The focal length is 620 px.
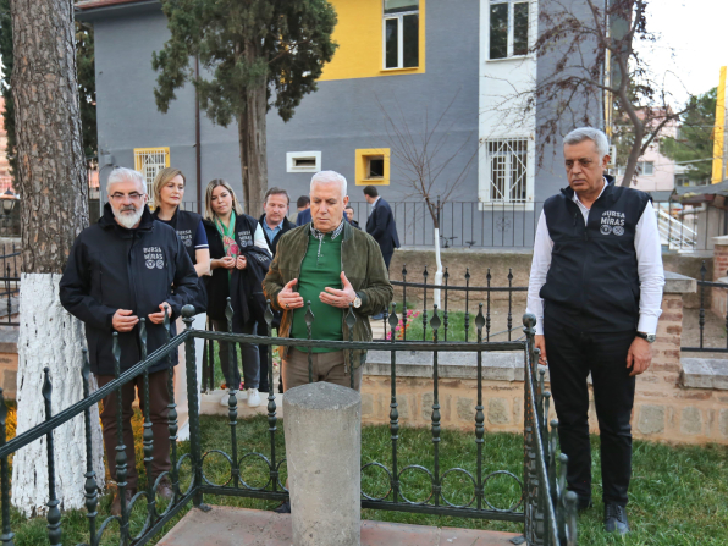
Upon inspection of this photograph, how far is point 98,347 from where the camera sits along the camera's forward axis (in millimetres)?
3427

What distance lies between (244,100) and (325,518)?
9.71 m

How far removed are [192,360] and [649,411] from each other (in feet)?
11.0

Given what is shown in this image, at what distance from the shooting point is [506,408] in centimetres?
471

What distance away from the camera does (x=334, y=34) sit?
565 inches

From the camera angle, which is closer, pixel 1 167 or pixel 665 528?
pixel 665 528

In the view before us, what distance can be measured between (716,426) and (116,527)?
4.10 metres

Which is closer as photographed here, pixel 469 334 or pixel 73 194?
pixel 73 194

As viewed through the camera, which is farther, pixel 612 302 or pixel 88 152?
pixel 88 152

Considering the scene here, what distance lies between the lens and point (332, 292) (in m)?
3.22

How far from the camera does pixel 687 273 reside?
12.1m

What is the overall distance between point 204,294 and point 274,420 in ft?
3.80

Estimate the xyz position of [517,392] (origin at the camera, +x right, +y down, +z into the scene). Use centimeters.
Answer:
(114, 89, 469)

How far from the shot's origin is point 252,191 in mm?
11319

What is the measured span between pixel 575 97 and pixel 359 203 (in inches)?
195

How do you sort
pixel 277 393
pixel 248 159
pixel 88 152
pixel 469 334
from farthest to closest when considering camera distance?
pixel 88 152, pixel 248 159, pixel 469 334, pixel 277 393

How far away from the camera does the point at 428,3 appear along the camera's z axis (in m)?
13.6

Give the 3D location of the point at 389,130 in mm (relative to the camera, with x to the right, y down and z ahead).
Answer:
(562, -3254, 14040)

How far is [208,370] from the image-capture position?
523 cm

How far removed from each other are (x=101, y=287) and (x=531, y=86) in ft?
38.5

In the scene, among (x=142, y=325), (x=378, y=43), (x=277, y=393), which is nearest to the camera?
(x=142, y=325)

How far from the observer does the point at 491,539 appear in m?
2.99

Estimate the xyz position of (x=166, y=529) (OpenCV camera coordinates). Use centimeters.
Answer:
(-104, 136, 323)
